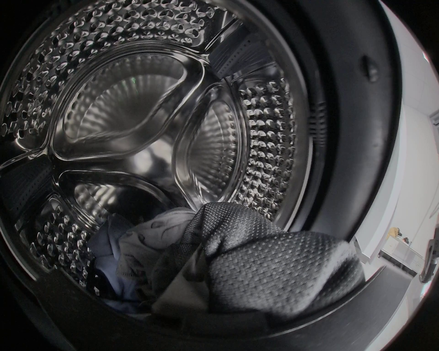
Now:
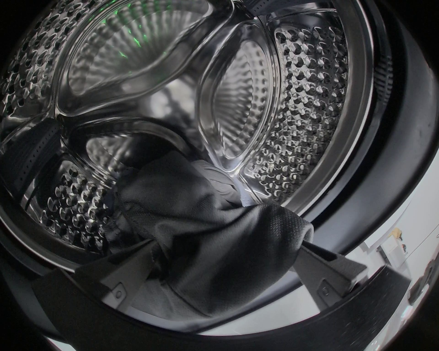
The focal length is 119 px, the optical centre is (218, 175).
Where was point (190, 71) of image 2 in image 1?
[168, 131]
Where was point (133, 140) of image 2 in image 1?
[117, 189]
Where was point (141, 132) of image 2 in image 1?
[125, 185]
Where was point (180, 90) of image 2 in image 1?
[160, 147]
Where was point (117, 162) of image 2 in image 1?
[101, 208]
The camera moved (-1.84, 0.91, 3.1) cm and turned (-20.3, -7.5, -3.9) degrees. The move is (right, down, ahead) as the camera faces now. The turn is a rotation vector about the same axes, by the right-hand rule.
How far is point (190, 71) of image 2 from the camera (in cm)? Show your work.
Match in image 1: (168, 131)
Lens distortion: too large to triangulate
Depth by eye ≈ 14.7 cm
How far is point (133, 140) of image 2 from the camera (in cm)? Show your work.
Match in image 1: (117, 189)
Lens distortion: too large to triangulate
Depth by eye ≈ 19.4 cm
